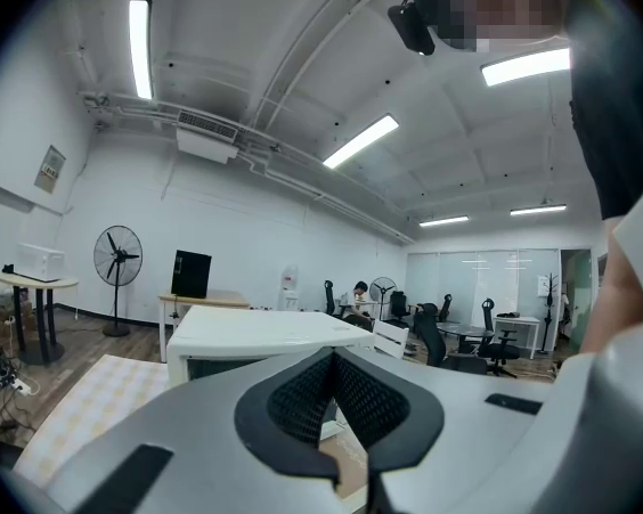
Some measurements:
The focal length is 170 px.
Question: Is the gap between the camera and the point at (x=245, y=358) smaller than 10 cm?
Answer: No.

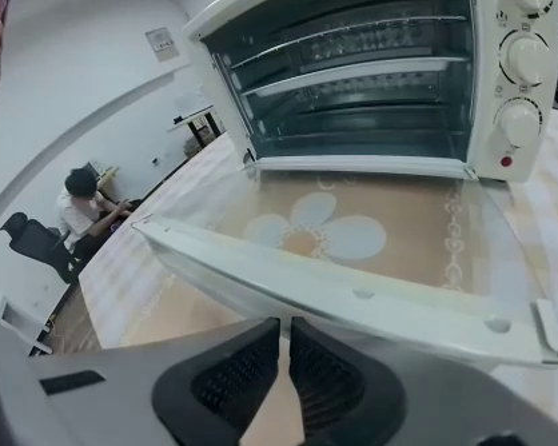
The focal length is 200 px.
Question: Is the gap between the camera and the point at (x=226, y=96) smaller than 11 cm?
Answer: No.

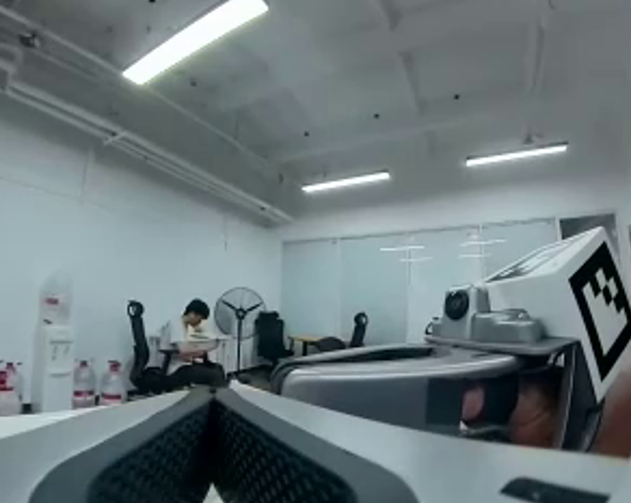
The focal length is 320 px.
Question: Is the gap between the camera and the point at (x=446, y=150) smaller than 1000 cm?
Answer: Yes.

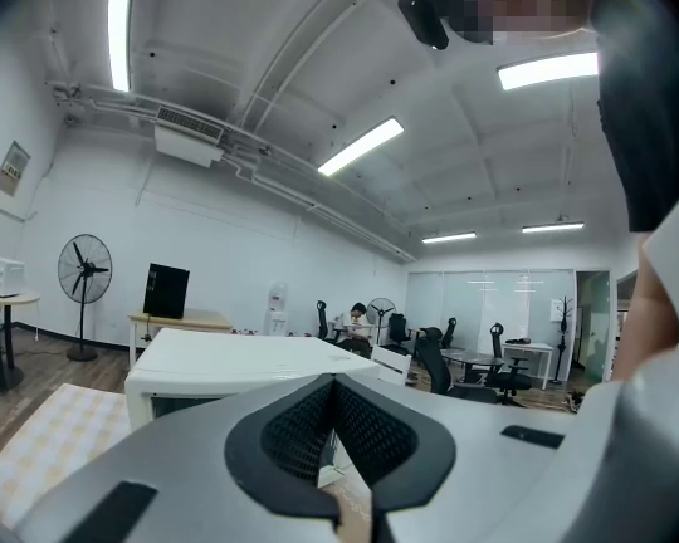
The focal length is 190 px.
Question: Is the gap between the camera and the point at (x=201, y=275) smaller than 190 cm?
Answer: No.

